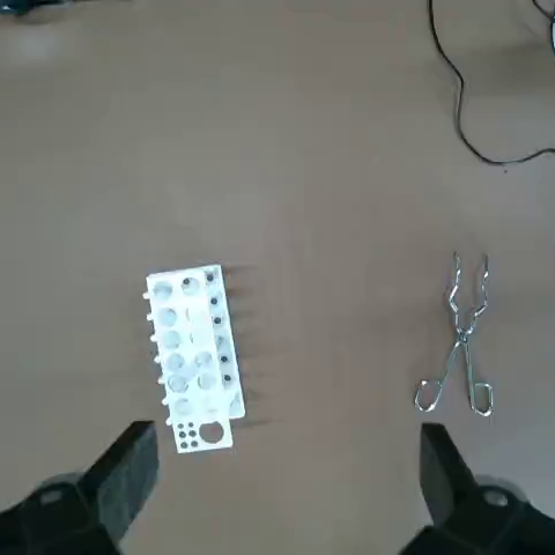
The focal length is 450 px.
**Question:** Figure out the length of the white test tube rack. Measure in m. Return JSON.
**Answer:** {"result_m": 0.222}

